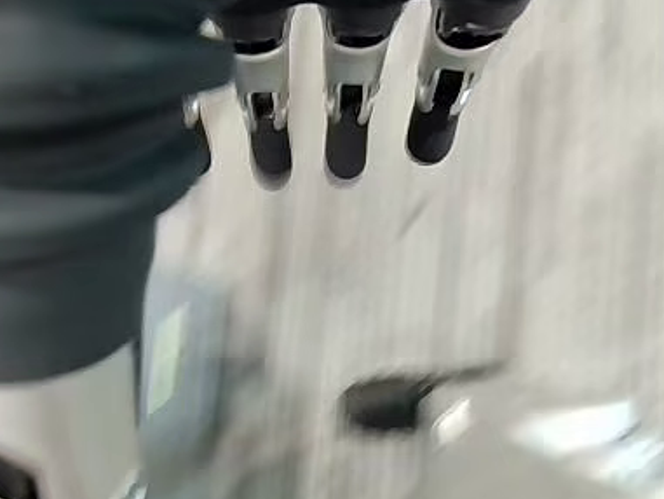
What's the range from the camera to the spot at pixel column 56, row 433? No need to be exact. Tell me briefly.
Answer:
6 cm from the camera.
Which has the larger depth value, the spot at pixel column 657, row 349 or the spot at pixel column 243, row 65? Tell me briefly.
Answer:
The spot at pixel column 657, row 349 is deeper.
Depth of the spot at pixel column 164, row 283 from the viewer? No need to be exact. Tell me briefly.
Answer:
Close to 60 cm.
